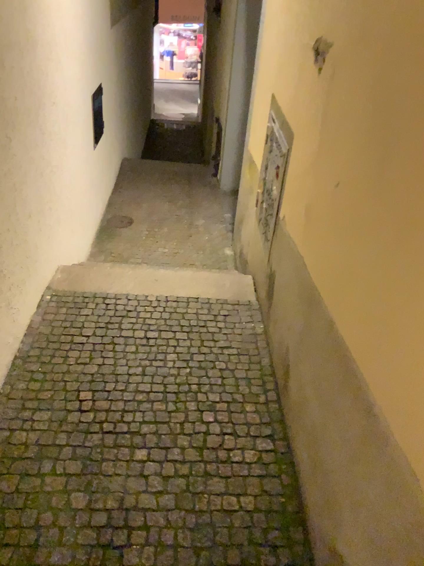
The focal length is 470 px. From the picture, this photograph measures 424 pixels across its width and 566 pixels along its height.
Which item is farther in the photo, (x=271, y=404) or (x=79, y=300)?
(x=79, y=300)

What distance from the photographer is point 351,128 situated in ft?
4.93

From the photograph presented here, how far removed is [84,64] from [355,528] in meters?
3.85

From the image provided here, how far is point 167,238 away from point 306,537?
11.6ft

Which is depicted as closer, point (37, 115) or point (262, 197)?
point (37, 115)

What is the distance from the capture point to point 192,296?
3.12 metres

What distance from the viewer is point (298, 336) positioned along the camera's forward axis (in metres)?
2.04

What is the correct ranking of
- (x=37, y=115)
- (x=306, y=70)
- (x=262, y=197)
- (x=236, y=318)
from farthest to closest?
1. (x=262, y=197)
2. (x=236, y=318)
3. (x=37, y=115)
4. (x=306, y=70)

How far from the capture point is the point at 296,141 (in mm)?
2254

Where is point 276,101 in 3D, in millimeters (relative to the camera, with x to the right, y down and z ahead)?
(387, -1044, 2779)

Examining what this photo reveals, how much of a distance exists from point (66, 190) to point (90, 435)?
1963mm

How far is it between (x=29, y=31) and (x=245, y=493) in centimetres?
241

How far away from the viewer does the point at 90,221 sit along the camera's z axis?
15.2ft

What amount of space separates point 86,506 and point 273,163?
2.05m

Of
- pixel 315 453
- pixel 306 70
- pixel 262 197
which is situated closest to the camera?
pixel 315 453

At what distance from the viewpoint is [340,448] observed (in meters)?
1.45

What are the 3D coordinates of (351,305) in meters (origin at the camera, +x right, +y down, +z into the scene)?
(0.43, 0.09, 1.43)

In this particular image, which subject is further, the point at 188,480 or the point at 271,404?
the point at 271,404

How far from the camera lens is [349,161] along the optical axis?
1.52 meters

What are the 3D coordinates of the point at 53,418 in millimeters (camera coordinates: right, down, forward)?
(-720, 641, 2121)

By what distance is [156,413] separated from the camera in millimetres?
2203

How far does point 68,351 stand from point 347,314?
162cm

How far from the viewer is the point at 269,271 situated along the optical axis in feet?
9.14
